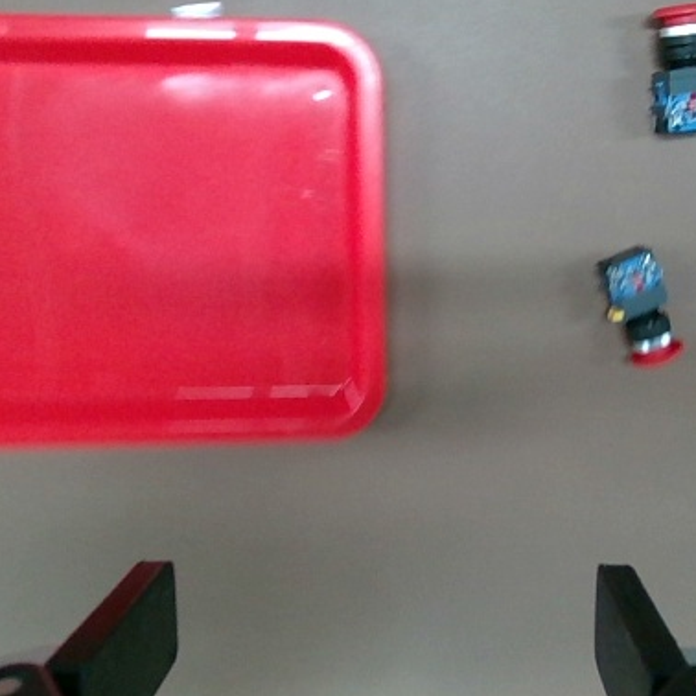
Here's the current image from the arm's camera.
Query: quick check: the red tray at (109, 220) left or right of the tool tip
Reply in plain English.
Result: For the red tray at (109, 220), it's left.
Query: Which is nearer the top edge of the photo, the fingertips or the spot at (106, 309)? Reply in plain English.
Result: The spot at (106, 309) is closer to the top edge than the fingertips.
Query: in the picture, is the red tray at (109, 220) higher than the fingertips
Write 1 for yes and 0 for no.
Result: 1.
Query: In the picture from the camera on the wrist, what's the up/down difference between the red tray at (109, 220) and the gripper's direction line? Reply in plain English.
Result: A correction of 9.4 centimetres up.
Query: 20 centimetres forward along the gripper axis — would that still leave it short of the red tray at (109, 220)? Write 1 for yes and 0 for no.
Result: 1
